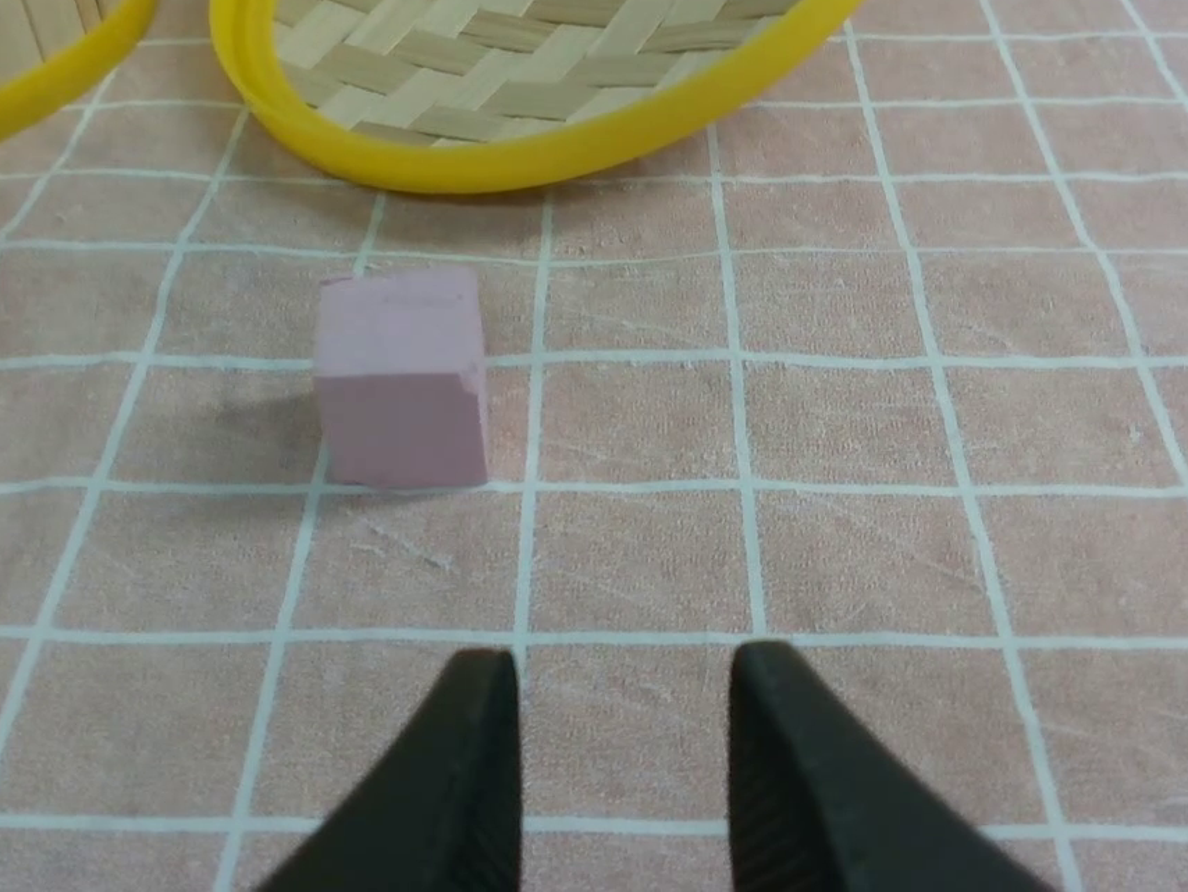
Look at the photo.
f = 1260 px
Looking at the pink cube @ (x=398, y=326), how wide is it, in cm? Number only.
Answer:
3.5
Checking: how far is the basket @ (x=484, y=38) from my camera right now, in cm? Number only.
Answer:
40.4
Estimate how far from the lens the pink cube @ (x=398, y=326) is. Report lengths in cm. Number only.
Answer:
26.9
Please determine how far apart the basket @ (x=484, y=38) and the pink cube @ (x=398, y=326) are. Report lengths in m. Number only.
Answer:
0.169
